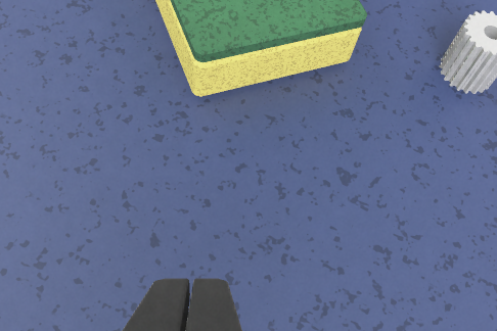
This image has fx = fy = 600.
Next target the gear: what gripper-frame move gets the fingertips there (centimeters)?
right 9.3, up 0.9, forward 12.1
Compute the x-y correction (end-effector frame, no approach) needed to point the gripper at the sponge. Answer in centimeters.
right 1.3, up 2.2
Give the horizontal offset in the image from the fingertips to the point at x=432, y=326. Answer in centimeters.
right 6.6
